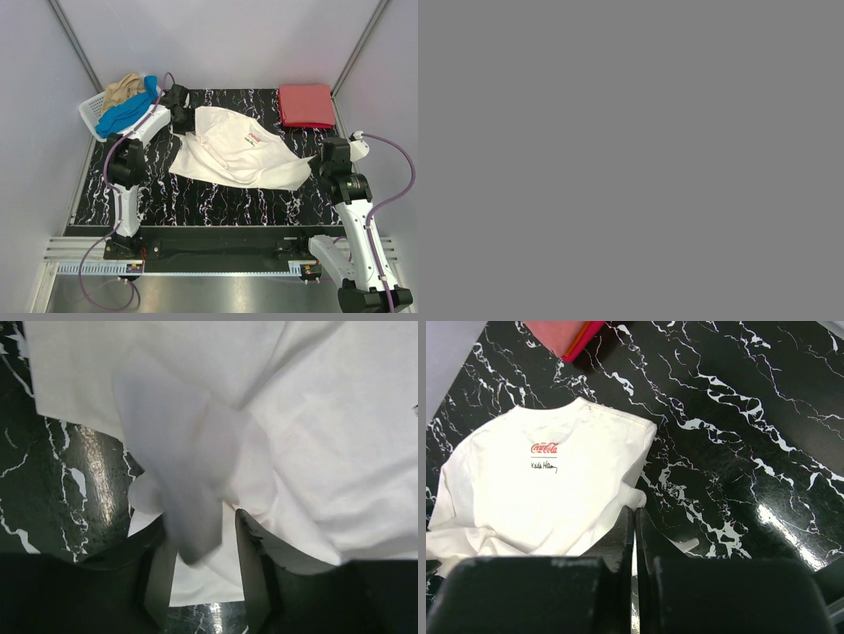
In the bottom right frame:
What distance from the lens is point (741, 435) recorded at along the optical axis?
1.065 feet

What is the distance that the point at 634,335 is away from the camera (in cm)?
38.5

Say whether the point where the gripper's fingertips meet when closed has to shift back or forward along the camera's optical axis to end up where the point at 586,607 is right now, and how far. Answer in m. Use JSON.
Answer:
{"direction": "back", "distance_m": 0.117}

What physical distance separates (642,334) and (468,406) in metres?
0.412

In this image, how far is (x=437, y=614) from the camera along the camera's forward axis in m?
0.030

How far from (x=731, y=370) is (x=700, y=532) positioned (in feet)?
0.711

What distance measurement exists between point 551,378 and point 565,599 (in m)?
0.486

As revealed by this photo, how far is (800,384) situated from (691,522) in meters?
0.215

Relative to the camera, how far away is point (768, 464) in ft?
1.023

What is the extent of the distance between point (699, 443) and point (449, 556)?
50.8 centimetres

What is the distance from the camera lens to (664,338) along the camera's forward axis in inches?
14.39

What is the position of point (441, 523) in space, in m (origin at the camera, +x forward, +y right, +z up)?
(0.571, -0.443, -0.098)

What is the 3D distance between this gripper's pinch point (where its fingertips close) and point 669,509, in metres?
0.220

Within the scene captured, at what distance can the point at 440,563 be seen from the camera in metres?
0.460

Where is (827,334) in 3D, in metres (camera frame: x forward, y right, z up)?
(0.287, 0.215, 0.165)

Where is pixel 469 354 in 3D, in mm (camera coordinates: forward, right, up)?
(544, -360, 271)

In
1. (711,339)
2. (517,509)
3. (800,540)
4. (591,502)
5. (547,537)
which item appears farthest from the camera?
(517,509)

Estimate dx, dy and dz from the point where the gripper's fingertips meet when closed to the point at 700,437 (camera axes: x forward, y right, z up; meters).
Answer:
(0.196, 0.087, 0.076)

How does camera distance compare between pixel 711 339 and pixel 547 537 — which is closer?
pixel 711 339

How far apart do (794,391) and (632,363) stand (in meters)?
0.224

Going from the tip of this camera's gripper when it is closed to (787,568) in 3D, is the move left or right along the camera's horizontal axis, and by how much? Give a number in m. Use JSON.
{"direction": "right", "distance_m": 0.022}

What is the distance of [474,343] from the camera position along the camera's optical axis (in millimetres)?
538

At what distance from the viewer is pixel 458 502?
561 mm

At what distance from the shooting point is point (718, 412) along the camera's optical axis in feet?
1.101

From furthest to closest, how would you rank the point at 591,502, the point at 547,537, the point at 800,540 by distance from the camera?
1. the point at 547,537
2. the point at 591,502
3. the point at 800,540

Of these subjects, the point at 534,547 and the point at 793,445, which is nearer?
the point at 793,445
